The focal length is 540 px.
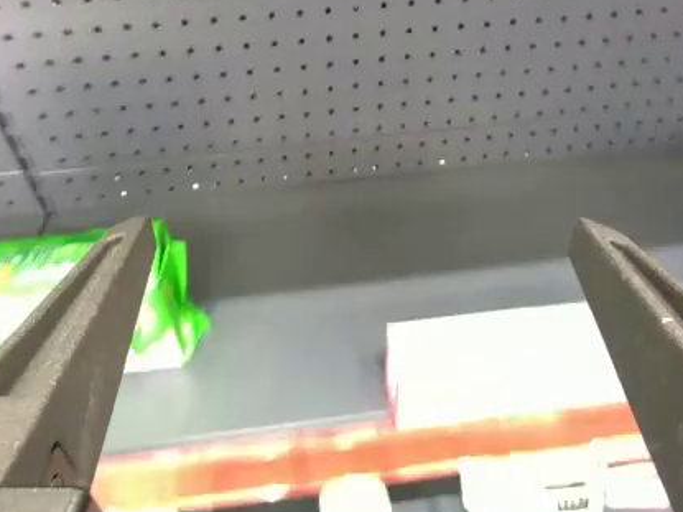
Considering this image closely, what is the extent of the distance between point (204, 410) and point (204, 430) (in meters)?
0.02

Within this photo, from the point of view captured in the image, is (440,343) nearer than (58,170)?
Yes

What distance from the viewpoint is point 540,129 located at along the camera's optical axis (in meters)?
0.60

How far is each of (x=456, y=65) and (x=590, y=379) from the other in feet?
1.10

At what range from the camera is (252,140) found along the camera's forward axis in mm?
570

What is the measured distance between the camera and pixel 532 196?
572 mm

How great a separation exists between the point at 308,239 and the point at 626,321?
442 mm

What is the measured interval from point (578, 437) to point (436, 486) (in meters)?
0.41

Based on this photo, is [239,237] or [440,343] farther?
[239,237]

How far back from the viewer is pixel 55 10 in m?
0.47

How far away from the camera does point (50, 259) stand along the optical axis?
367 millimetres

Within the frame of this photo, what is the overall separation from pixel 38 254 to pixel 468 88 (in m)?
0.43

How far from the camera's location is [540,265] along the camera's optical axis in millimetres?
490

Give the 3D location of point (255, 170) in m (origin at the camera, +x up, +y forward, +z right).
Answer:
(0.093, 0.591, -0.095)

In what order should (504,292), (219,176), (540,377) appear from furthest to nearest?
(219,176), (504,292), (540,377)

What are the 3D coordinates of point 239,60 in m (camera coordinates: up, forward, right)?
(0.188, 0.516, -0.099)

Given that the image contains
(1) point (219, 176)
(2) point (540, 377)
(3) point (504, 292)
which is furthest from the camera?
(1) point (219, 176)

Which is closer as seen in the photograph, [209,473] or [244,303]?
[209,473]

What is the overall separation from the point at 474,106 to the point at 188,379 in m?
0.40

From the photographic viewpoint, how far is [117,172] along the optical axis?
579 millimetres

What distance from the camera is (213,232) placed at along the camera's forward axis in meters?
0.55

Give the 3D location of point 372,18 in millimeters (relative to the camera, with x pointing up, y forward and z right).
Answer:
(221, 507, 28)

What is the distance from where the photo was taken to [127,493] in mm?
373
